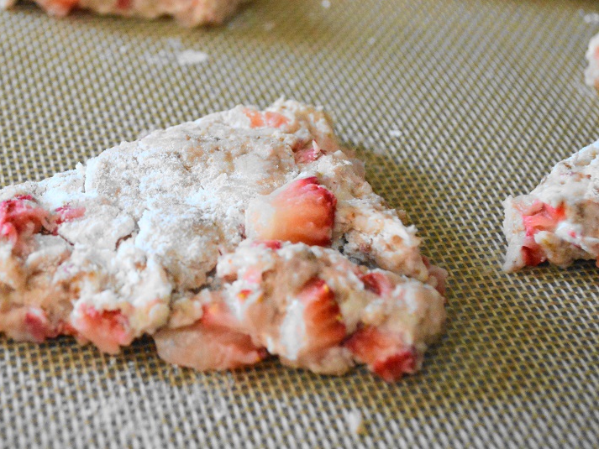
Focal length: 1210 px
Question: how far away is the chopped strawberry piece at pixel (207, 347) from the camera in this shot
Answer in a sentence.
Answer: In camera coordinates, the chopped strawberry piece at pixel (207, 347) has a depth of 22.8 cm.

Question: Please compute the straight-line distance between the chopped strawberry piece at pixel (207, 347) and the triangular scone wedge at pixel (197, 252). Answer in a sentence.
Answer: Taking depth into account, the chopped strawberry piece at pixel (207, 347) and the triangular scone wedge at pixel (197, 252) are 1.9 cm apart.

Question: Compute the real length of the chopped strawberry piece at pixel (207, 347). Answer in a sentence.
Answer: Lengthwise, the chopped strawberry piece at pixel (207, 347) comes in at around 2.1 cm.

